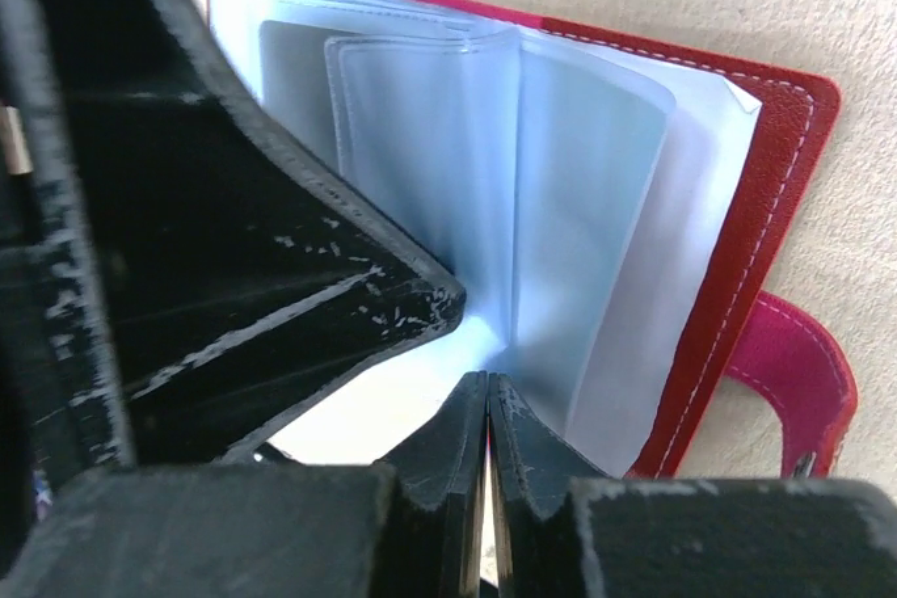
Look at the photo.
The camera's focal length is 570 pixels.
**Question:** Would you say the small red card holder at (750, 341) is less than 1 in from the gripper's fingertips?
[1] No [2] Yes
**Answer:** [1]

